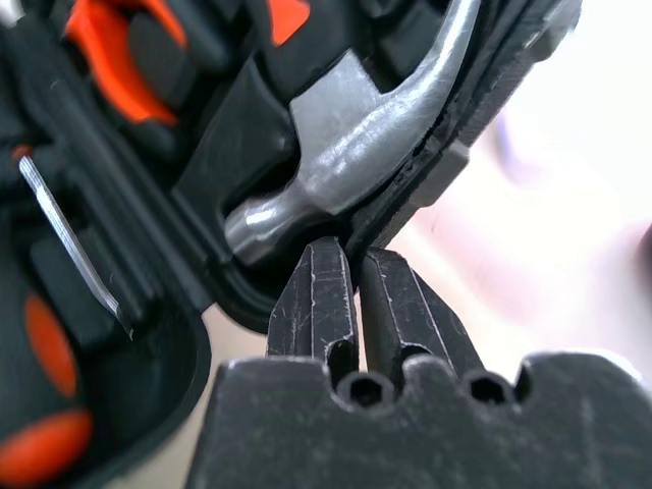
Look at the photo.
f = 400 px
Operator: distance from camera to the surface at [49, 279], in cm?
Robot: 13.1cm
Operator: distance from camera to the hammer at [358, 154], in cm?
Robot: 9.5cm
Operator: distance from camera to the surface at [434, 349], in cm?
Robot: 6.1cm
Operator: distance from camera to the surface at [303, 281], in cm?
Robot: 8.0cm
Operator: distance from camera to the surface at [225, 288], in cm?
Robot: 13.1cm
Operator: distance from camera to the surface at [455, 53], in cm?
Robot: 8.5cm
